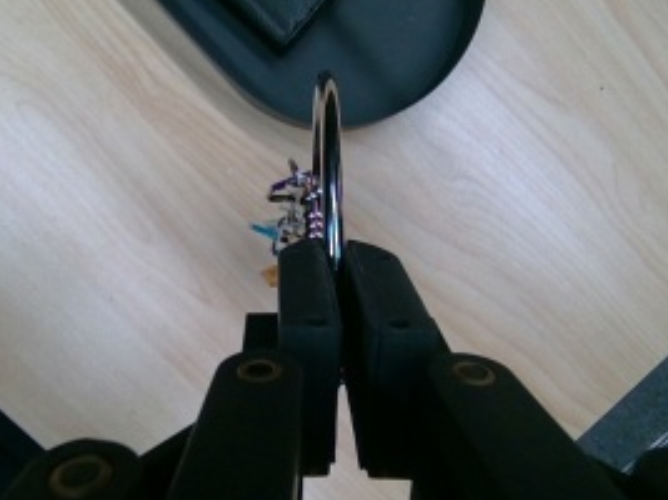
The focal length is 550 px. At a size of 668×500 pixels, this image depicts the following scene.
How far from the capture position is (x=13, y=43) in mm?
286

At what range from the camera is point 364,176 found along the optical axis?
1.051 feet

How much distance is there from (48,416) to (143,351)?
7.0 cm

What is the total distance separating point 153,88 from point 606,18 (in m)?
0.263

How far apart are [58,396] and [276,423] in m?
0.299

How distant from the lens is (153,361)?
1.028 ft

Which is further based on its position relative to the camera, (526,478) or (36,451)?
(36,451)

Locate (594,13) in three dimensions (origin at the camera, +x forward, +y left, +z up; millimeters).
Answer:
(330, -149, 136)

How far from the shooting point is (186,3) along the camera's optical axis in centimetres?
29.4

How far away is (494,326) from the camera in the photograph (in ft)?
1.120

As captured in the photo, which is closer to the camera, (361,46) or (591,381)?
(361,46)

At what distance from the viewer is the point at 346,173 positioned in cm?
31.9

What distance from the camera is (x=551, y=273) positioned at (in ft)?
1.125

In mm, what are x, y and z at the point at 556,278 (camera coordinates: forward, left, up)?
(344, -135, -18)

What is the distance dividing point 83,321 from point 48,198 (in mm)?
73

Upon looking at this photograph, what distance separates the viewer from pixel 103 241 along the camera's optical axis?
0.303m

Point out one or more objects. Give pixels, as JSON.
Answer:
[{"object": "ring", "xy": [328, 166]}, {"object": "trinkets", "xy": [291, 211]}]

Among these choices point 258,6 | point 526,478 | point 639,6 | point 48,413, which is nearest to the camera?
point 526,478
